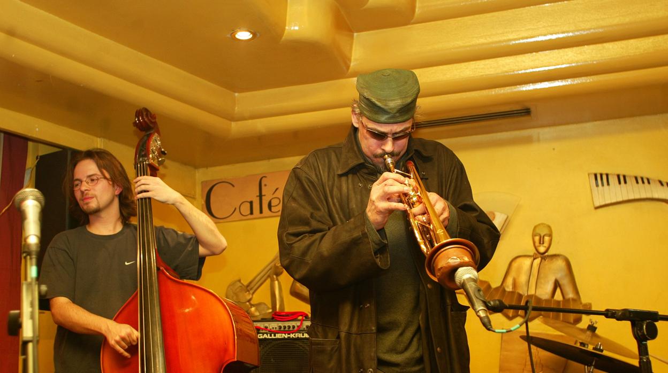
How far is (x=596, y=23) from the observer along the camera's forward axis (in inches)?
162

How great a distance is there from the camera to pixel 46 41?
3375 millimetres

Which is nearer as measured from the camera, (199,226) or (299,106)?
(199,226)

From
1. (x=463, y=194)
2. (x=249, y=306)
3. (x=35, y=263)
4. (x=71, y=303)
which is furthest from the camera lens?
(x=249, y=306)

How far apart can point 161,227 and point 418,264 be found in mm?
1456

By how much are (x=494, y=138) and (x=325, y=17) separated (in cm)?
173

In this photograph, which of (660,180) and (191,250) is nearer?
(191,250)

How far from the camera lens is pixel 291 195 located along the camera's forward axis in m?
2.33

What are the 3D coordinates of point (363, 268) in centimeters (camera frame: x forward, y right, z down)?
(203, 9, 25)

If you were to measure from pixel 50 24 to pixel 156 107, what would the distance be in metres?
0.86

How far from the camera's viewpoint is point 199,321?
2586 mm

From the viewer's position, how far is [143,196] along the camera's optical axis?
285cm

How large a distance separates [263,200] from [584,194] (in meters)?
2.41

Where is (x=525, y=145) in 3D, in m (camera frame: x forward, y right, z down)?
(4.89, 1.38, -0.30)

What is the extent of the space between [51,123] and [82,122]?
184mm

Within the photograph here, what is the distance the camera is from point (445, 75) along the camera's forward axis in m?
4.37

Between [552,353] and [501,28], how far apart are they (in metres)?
2.06

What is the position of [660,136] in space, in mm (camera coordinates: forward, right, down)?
(4648, 2233, -343)

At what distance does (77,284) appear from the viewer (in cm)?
296

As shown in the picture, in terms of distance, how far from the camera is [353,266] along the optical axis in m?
2.04

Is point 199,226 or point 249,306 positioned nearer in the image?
point 199,226

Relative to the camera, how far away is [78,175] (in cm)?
324

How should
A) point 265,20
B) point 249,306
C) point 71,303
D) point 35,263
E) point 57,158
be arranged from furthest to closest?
point 249,306 > point 57,158 > point 265,20 > point 71,303 > point 35,263
